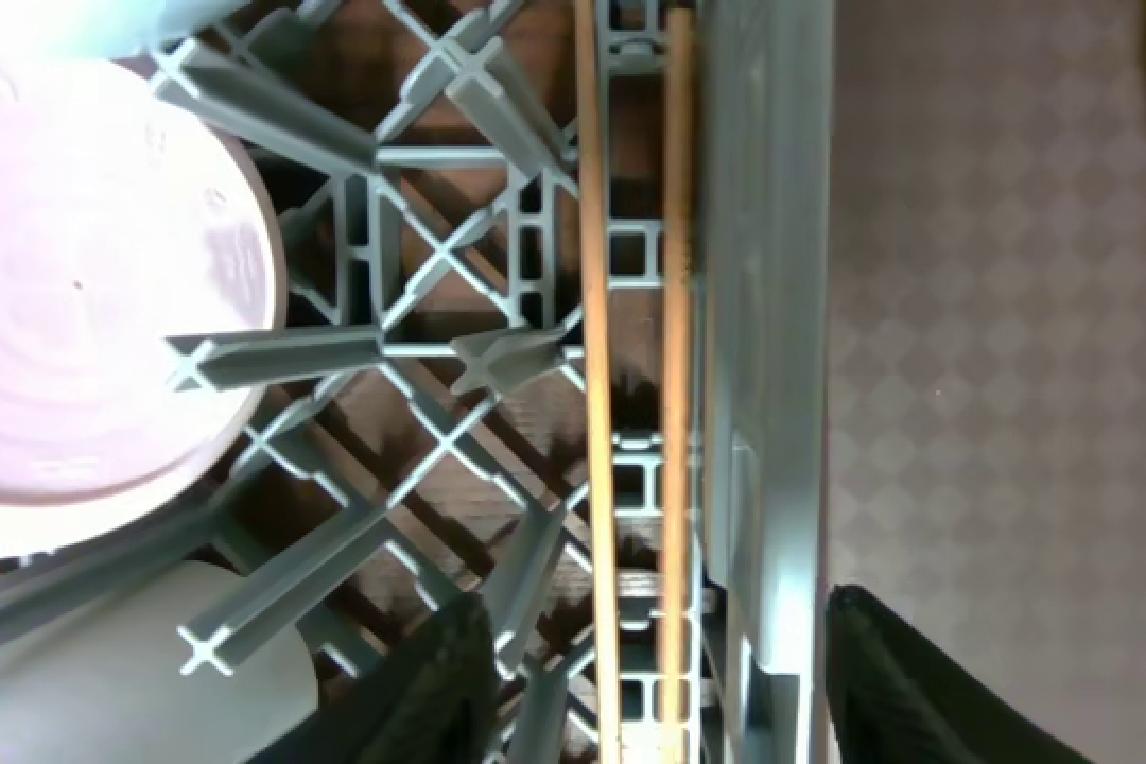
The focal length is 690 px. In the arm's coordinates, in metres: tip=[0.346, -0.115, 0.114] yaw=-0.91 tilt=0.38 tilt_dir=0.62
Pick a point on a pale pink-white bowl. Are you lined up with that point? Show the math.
Pale pink-white bowl: pixel (68, 319)
Where the gripper would land: (638, 469)
Error right in the image: about -0.101 m
Error up in the image: about 0.042 m
Image right, in the arm's axes = (cos(yaw), sin(yaw)) = (cos(-0.91), sin(-0.91)) = (0.614, -0.790)
Image up, in the arm's axes = (-sin(yaw), cos(yaw)) = (0.790, 0.614)
Move = error right * image right + error up * image up = -0.101 * (0.614, -0.790) + 0.042 * (0.790, 0.614) = (-0.029, 0.106) m
New position = tip + move = (0.346, -0.115) + (-0.029, 0.106) = (0.317, -0.009) m
Distance to move = sqrt((-0.029)^2 + 0.106^2) = 0.110 m
Lined up (within 0.02 m)? 0.110 >= 0.02, so no
